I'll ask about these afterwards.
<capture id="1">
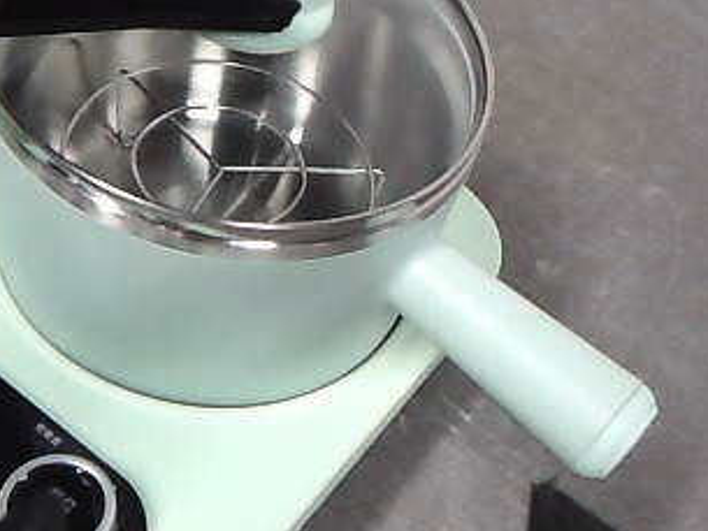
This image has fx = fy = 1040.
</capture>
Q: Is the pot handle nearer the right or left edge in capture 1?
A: right
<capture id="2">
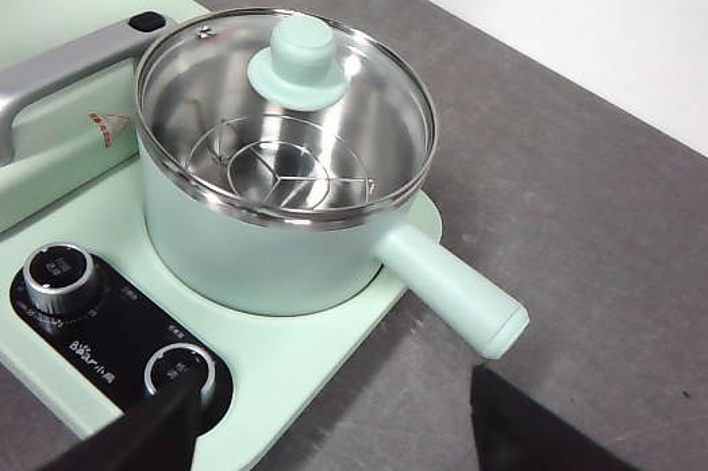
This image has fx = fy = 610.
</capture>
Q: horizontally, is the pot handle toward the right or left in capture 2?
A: right
